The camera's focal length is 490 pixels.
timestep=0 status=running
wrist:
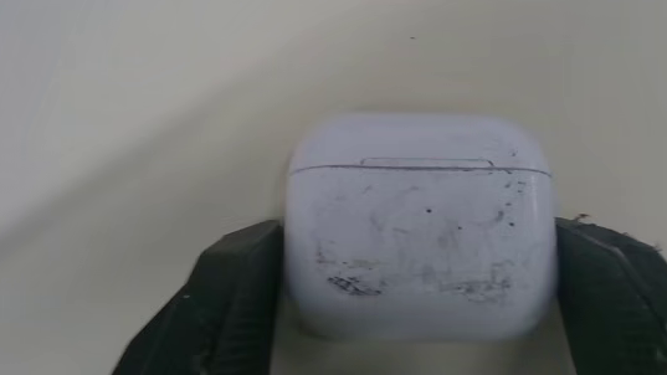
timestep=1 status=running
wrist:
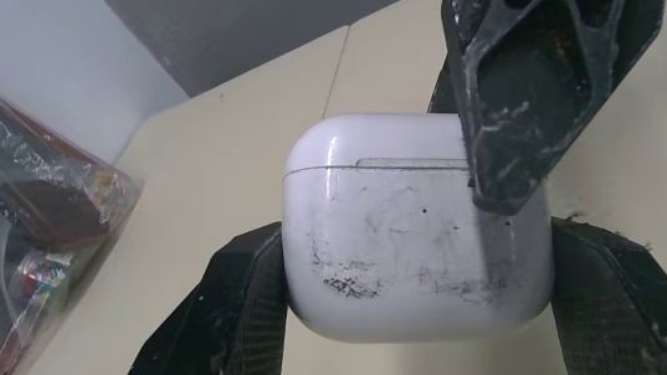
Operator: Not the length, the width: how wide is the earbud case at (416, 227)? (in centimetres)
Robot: Something like 4.8 cm.
